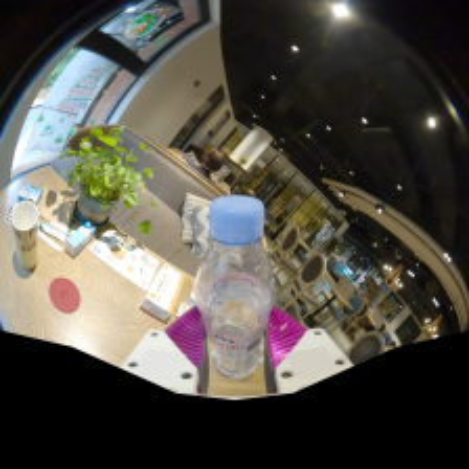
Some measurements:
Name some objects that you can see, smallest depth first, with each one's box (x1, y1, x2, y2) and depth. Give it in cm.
1. potted green plant: [61, 128, 153, 234]; 36.3 cm
2. white paper sheet: [90, 241, 159, 291]; 48.9 cm
3. patterned cushion: [193, 205, 209, 258]; 129.2 cm
4. patterned cushion: [182, 193, 211, 245]; 134.7 cm
5. grey sofa: [52, 128, 224, 276]; 139.1 cm
6. wooden chair: [283, 251, 354, 310]; 230.3 cm
7. wooden chair: [343, 295, 368, 341]; 261.8 cm
8. wooden chair: [270, 224, 299, 274]; 300.8 cm

